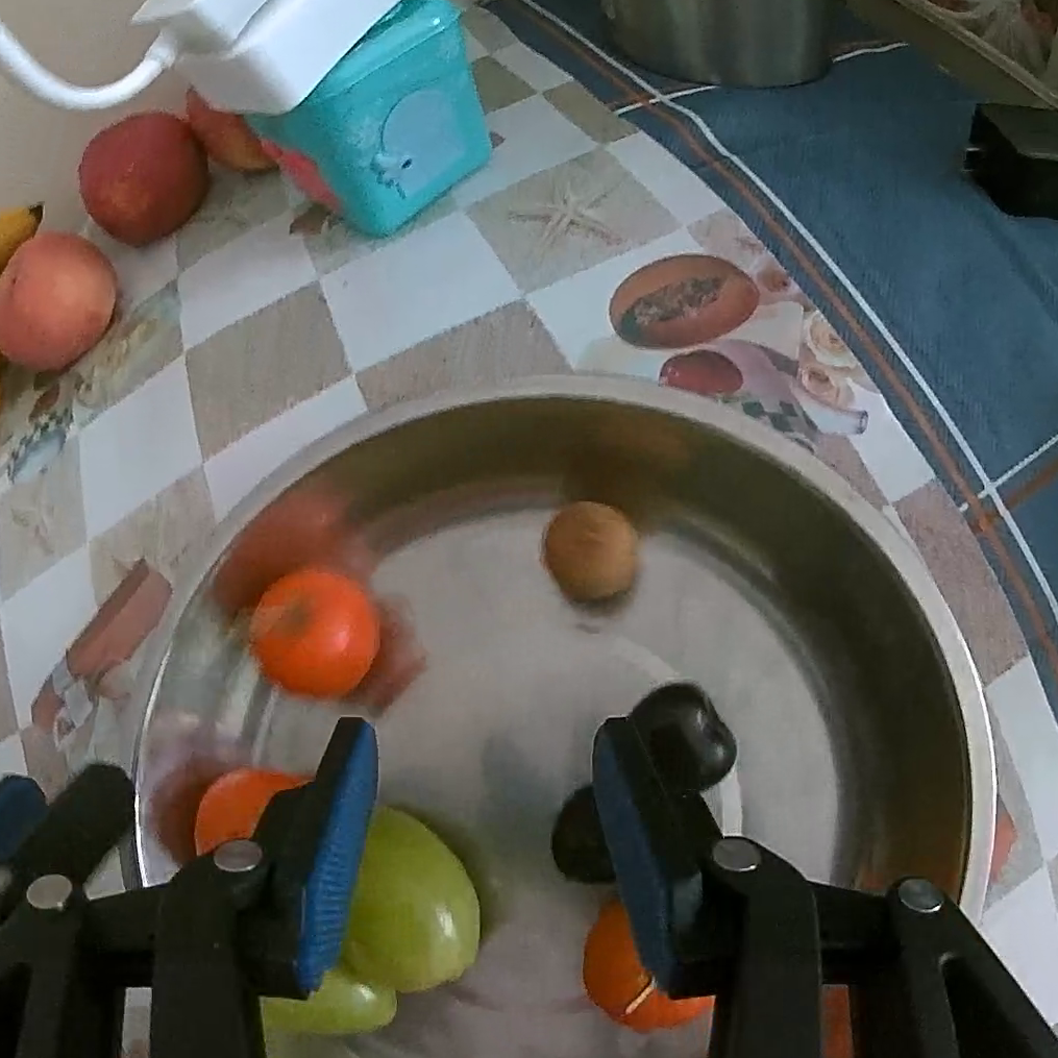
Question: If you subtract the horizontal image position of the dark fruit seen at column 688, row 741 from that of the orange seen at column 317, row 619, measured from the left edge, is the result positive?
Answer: no

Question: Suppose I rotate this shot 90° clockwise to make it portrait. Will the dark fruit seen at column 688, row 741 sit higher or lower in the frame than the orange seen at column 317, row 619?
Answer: lower

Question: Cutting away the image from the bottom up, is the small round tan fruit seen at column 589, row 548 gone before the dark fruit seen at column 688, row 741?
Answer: no

